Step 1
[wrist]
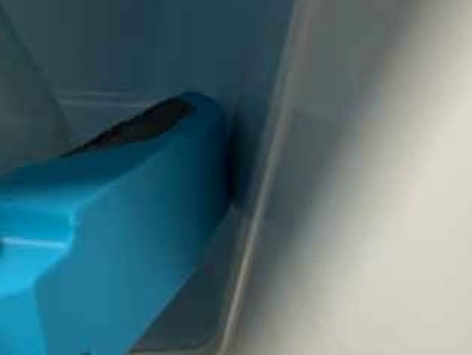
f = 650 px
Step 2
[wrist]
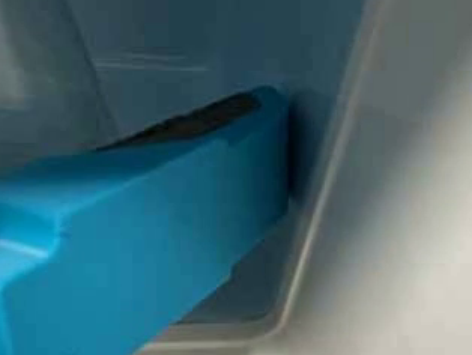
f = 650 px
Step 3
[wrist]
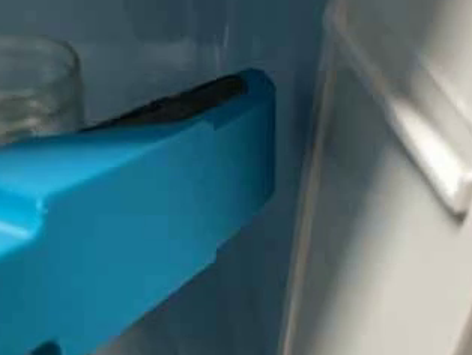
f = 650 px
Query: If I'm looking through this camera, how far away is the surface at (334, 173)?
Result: 15.7 centimetres
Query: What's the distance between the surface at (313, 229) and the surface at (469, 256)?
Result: 8.2 centimetres
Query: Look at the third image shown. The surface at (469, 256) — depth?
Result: 9.7 centimetres
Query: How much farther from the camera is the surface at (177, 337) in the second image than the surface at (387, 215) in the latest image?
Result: 4.7 centimetres
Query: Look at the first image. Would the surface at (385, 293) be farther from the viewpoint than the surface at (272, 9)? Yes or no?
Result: No
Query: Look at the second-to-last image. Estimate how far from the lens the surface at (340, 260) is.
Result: 13.4 centimetres
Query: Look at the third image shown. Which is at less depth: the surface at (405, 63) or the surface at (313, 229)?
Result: The surface at (405, 63)
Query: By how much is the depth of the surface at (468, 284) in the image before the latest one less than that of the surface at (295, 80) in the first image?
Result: 3.8 centimetres
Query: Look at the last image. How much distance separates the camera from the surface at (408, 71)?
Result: 11.4 centimetres
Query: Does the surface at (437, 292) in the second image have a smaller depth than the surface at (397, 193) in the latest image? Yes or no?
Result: Yes
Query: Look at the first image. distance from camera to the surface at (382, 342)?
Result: 10.0 centimetres
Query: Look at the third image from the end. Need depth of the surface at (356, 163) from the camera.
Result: 10.7 centimetres
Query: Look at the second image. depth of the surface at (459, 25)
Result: 9.6 centimetres
